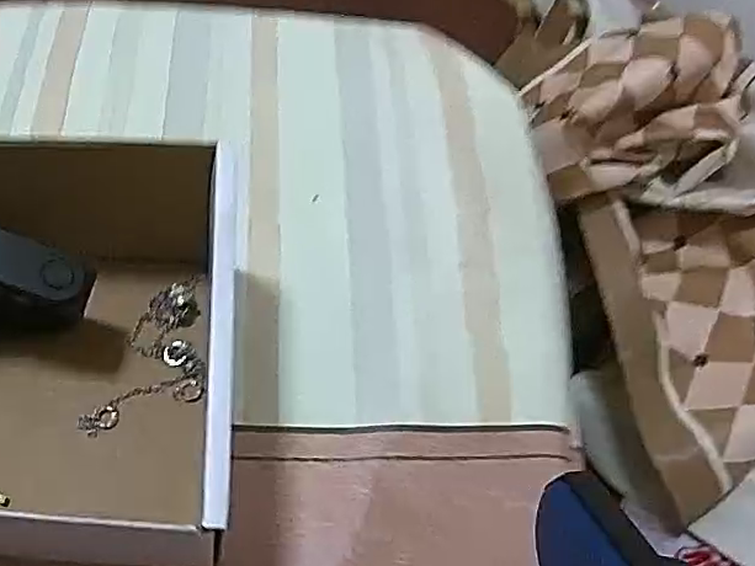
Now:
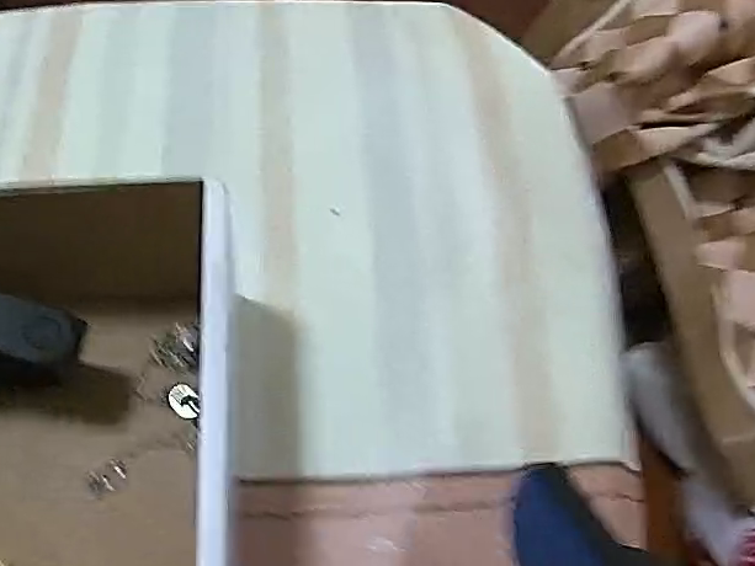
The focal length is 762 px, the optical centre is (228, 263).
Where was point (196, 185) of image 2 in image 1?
[208, 148]
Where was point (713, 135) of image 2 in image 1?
[658, 176]
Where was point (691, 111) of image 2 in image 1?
[639, 151]
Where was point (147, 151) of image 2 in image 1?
[146, 135]
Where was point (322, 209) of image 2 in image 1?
[303, 195]
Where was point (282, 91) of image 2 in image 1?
[271, 91]
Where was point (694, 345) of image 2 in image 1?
[633, 367]
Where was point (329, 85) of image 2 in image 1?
[313, 89]
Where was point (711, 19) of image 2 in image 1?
[662, 65]
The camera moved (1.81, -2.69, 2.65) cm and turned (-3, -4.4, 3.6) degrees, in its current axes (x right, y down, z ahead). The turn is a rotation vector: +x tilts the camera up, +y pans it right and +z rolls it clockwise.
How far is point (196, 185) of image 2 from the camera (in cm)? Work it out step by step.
In image 1: (208, 148)
Lens distortion: small
Corrected for the turn = (208, 148) rotated by (3, 4.4, -3.6) degrees = (258, 106)
Parallax in y = 106 - 185 = -79 px
Pixels from centre = 106 - 263 = -157 px
Depth = (focal length * move down - pixels from centre * move ahead) / parallax = (762 * (-2.69) - (-157) * 2.65) / (-79) = (-2049.78 - (-416.05)) / (-79) = -1633.73 / (-79) = 20.7 cm
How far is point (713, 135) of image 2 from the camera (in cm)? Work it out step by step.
In image 1: (658, 176)
Lens distortion: too large to triangulate
Depth by eye ≈ 54.8 cm
